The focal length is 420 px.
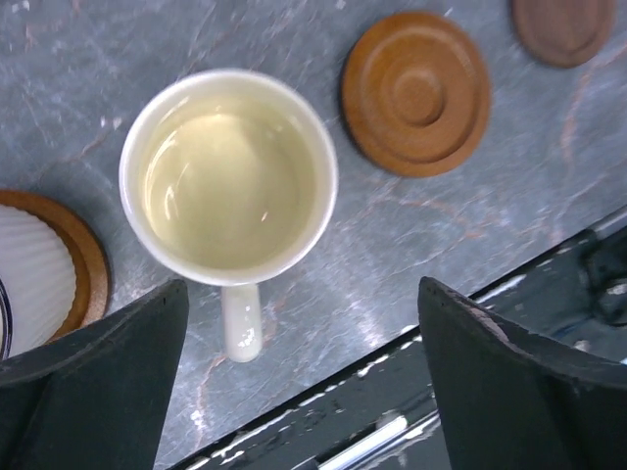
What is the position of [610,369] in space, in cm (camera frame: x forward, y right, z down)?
(7.4, 5.2, 2.4)

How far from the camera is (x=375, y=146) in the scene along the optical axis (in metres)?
0.280

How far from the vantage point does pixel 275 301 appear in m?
0.280

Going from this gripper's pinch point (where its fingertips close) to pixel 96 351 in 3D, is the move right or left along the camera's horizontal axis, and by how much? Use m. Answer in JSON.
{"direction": "left", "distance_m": 0.040}

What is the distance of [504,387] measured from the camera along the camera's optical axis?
0.281 ft

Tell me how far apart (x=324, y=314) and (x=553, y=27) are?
0.268 metres

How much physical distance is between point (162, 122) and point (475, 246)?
0.779 feet

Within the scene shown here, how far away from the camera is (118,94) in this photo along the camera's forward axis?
24.9cm

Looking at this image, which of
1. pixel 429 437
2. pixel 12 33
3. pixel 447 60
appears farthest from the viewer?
pixel 429 437

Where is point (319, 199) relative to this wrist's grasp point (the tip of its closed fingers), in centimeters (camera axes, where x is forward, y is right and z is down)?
(4.7, 0.7, -3.6)

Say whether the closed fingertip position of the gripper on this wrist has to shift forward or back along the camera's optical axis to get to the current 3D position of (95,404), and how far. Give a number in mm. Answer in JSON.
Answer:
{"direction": "back", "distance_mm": 66}

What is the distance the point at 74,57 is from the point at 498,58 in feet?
0.928

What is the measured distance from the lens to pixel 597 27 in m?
0.322

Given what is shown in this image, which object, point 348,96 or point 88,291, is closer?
point 88,291

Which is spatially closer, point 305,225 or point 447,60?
point 305,225

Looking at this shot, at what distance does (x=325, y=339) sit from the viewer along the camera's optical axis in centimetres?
29.1

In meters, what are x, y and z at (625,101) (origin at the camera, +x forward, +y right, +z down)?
(0.341, 0.250, -0.107)

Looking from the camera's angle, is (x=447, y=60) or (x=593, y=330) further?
(x=593, y=330)

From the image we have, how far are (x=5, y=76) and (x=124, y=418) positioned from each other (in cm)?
23.0

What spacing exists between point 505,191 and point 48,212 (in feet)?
1.000

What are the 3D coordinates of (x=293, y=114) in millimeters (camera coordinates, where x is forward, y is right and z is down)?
(186, -9, -53)

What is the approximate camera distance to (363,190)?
0.291 m

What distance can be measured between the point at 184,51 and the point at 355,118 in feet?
0.372

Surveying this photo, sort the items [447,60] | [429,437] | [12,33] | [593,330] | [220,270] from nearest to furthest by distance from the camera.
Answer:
1. [220,270]
2. [12,33]
3. [447,60]
4. [429,437]
5. [593,330]

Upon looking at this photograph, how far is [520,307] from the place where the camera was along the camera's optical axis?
1.072 ft

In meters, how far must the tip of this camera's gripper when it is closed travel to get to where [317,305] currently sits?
0.142

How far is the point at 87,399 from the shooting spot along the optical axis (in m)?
0.080
